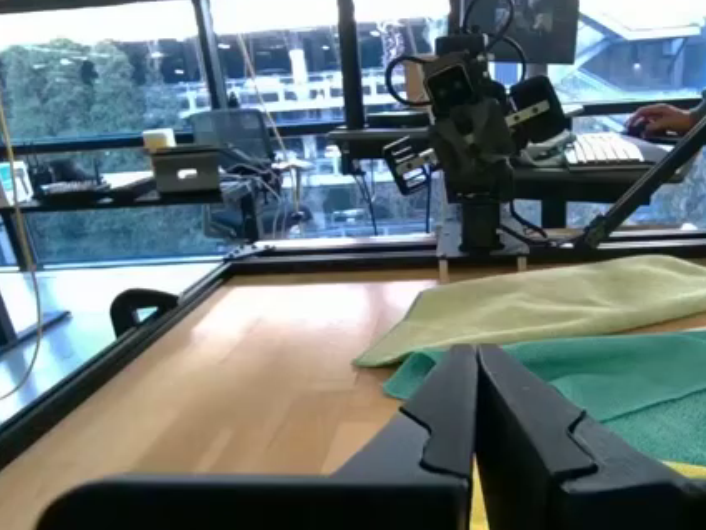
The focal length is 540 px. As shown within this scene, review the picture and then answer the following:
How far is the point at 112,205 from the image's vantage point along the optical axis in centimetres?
217.2

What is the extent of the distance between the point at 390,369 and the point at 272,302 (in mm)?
245

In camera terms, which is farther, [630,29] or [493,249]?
[630,29]

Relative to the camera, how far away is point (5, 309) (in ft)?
10.011

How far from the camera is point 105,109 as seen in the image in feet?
12.292

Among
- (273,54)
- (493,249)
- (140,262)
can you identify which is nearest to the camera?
(493,249)

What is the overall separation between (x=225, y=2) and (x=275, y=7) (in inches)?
12.10

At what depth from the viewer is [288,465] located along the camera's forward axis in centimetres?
38.6

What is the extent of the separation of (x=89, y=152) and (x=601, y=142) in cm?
358.0

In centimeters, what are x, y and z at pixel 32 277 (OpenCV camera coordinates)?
(-186.3, 7.8, 344.1)

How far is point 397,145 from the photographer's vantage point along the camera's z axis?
588mm

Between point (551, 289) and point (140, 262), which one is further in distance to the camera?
point (140, 262)

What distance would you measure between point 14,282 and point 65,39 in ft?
5.121

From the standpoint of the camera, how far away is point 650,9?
2.749 m

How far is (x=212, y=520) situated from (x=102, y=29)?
414.7cm

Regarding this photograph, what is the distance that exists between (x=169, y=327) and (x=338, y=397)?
0.279 m

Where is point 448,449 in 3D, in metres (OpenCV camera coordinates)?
(0.012, 0.022, 0.063)

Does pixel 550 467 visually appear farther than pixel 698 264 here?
No

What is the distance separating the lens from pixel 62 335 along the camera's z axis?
118.10 inches

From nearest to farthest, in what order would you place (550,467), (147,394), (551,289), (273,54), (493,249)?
1. (550,467)
2. (147,394)
3. (551,289)
4. (493,249)
5. (273,54)

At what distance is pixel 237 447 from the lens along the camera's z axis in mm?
416

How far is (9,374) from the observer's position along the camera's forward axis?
2.680 metres

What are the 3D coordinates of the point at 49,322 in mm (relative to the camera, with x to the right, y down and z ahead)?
(-1641, 318, 3181)
